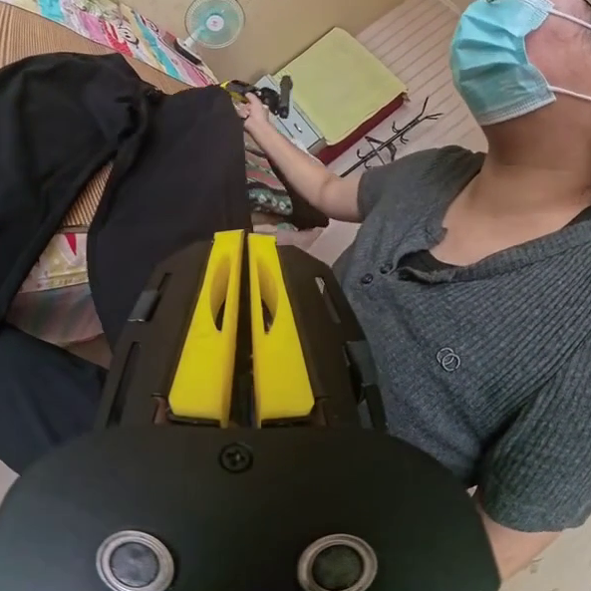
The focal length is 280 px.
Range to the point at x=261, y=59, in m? ~1.87 m.
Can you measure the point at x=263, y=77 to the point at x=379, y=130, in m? ~1.24 m.
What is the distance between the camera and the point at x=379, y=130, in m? ~2.34 m.
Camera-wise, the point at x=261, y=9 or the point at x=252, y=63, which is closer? The point at x=261, y=9.
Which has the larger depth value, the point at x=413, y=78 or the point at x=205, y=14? The point at x=413, y=78.
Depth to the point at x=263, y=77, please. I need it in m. ~2.09 m.
